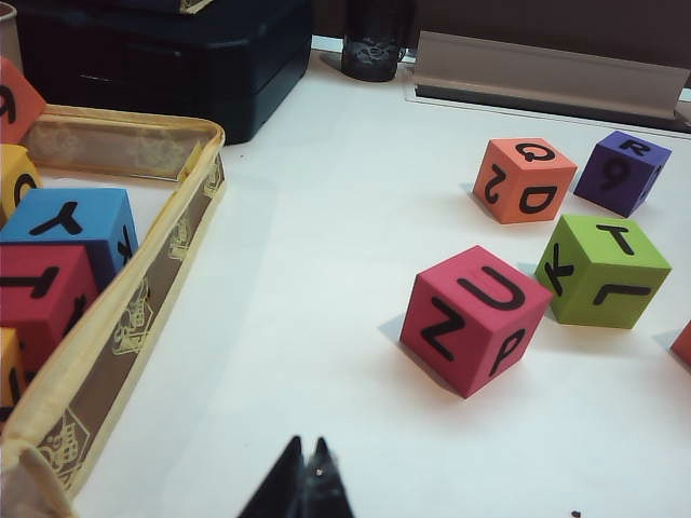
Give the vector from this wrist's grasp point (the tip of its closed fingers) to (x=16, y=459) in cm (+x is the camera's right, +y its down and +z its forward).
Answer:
(-10.1, 2.7, 6.4)

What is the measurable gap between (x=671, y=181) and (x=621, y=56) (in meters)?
0.282

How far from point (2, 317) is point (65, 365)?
0.038 metres

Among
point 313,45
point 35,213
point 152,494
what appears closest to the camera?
point 152,494

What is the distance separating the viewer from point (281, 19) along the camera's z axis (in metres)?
0.477

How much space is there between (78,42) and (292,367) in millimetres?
327

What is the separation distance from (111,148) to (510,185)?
302 millimetres

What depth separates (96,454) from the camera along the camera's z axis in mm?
208

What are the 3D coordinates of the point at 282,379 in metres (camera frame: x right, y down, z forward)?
(-0.037, 0.061, 0.250)

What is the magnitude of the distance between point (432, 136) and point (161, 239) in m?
0.341

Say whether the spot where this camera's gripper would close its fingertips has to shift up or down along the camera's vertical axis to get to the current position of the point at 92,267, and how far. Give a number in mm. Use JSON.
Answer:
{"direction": "up", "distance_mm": 35}

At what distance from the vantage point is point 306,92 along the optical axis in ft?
1.878

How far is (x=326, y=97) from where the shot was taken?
1.853 feet

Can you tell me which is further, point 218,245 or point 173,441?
point 218,245

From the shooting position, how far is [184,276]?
0.977ft

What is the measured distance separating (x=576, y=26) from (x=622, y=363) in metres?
0.550

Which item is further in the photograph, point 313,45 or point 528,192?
point 313,45

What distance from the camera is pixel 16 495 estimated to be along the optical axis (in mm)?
173

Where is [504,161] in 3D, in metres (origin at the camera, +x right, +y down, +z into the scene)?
(0.117, -0.077, 0.384)

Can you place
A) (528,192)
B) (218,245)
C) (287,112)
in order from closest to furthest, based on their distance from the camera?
1. (218,245)
2. (528,192)
3. (287,112)

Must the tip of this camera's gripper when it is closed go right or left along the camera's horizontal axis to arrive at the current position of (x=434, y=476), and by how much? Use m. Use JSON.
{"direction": "right", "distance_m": 0.045}

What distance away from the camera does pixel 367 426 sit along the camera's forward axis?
235mm

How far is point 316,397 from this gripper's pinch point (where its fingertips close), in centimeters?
15.3

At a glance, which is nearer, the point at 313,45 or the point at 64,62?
the point at 64,62

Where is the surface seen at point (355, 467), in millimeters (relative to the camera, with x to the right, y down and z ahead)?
(0, 92, 217)

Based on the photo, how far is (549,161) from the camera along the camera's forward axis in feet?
1.252

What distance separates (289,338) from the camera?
0.894 feet
